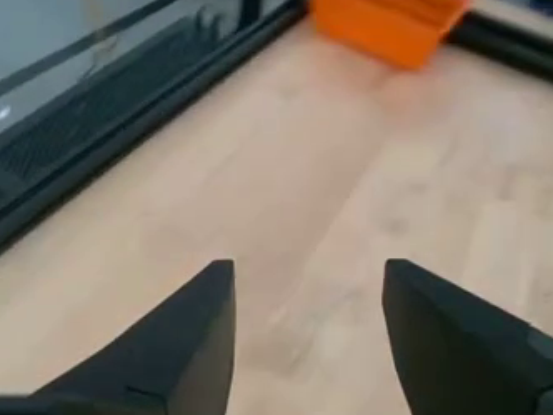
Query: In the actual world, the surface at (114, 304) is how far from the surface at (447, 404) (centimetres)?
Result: roughly 26.7 centimetres
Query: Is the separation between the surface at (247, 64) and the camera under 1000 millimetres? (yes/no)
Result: yes
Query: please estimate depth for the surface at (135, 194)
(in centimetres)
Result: roughly 38.1 centimetres
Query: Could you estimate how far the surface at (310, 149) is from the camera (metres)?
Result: roughly 0.449 metres
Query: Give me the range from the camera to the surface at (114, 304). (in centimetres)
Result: roughly 31.7 centimetres
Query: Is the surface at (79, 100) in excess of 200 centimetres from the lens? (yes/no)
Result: no
